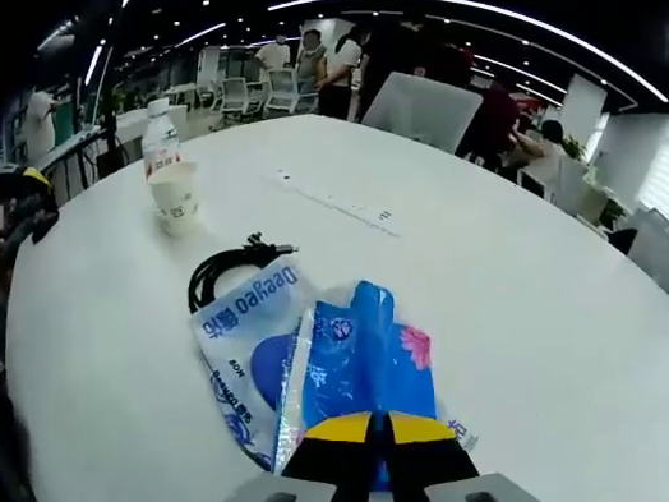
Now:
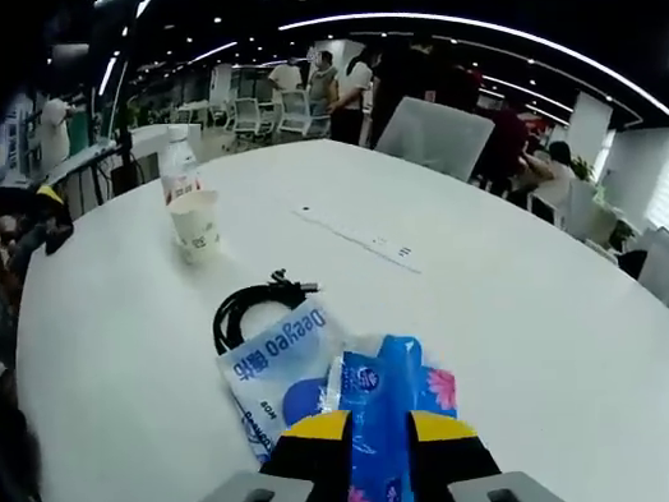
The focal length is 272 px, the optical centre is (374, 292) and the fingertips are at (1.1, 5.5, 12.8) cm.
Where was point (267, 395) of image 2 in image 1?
[236, 353]
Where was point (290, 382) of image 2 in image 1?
[259, 339]
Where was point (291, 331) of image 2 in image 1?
[261, 288]
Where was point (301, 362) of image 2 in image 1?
[271, 319]
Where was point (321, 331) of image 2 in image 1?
[292, 289]
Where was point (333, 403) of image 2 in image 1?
[303, 355]
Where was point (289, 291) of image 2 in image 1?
[264, 253]
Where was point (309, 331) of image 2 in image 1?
[280, 288]
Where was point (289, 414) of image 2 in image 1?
[257, 372]
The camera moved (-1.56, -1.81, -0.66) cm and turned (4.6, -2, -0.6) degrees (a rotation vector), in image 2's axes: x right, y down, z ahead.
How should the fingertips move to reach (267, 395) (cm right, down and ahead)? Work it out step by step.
Match in image 1: (236, 353)
Lens distortion: too large to triangulate
Estimated depth ≈ 19.0 cm
Right of the camera ≈ -8.4 cm
Down from the camera ≈ 8.0 cm
Offset = (right, down, depth) - fingertips = (-8.4, 8.0, 19.0) - (1.1, 5.5, 12.8) = (-9.5, 2.5, 6.2) cm
Would the fingertips close on that exact spot? no
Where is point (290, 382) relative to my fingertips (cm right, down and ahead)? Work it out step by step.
Match in image 1: (259, 339)
Lens distortion: too large to triangulate
Estimated depth ≈ 20.6 cm
Right of the camera ≈ -6.9 cm
Down from the camera ≈ 7.3 cm
Offset = (right, down, depth) - fingertips = (-6.9, 7.3, 20.6) - (1.1, 5.5, 12.8) = (-8.0, 1.8, 7.8) cm
Would the fingertips close on that exact spot? no
